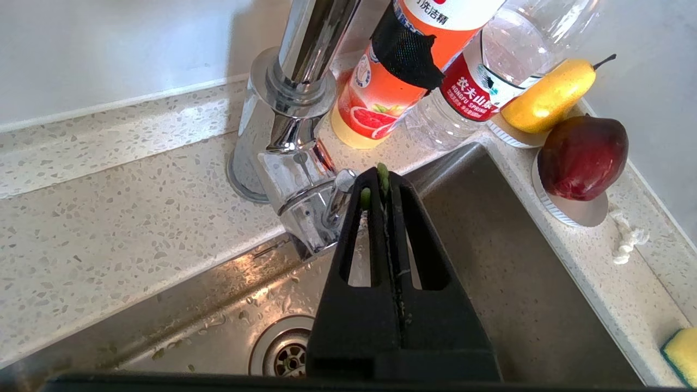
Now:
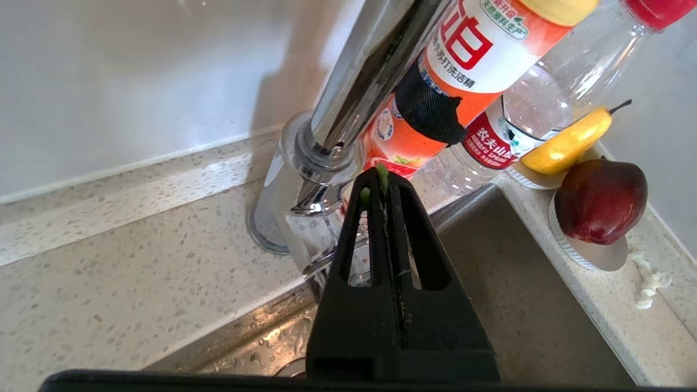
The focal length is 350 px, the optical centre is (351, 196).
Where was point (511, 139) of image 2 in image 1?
[490, 87]
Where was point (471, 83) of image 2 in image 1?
[444, 18]
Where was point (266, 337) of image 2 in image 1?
[254, 296]
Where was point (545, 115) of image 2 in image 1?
[524, 61]
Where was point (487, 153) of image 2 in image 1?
[467, 104]
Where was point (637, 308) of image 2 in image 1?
[614, 263]
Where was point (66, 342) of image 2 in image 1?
[47, 281]
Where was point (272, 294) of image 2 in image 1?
[252, 241]
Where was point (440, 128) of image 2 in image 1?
[416, 71]
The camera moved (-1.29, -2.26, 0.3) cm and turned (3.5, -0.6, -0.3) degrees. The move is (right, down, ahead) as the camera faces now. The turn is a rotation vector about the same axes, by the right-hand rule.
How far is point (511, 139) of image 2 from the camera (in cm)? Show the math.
In image 1: (490, 87)
Lens distortion: small
With the camera's turn undone = (490, 87) rotated by (-3.5, 0.6, 0.3) degrees = (492, 110)
Parallax in y = 110 - 139 = -29 px
Pixels from centre = 110 - 196 = -86 px
Depth = (focal length · move down - pixels from centre · move ahead) / parallax = (350 · (-2.26) - (-86) · 0.3) / (-29) = (-791 - (-25.8)) / (-29) = -765.2 / (-29) = 26.4 cm
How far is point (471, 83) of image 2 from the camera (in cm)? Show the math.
In image 1: (444, 18)
Lens distortion: small
With the camera's turn undone = (444, 18) rotated by (-3.5, 0.6, 0.3) degrees = (446, 44)
Parallax in y = 44 - 83 = -39 px
Pixels from centre = 44 - 196 = -152 px
Depth = (focal length · move down - pixels from centre · move ahead) / parallax = (350 · (-2.26) - (-152) · 0.3) / (-39) = (-791 - (-45.6)) / (-39) = -745.4 / (-39) = 19.1 cm
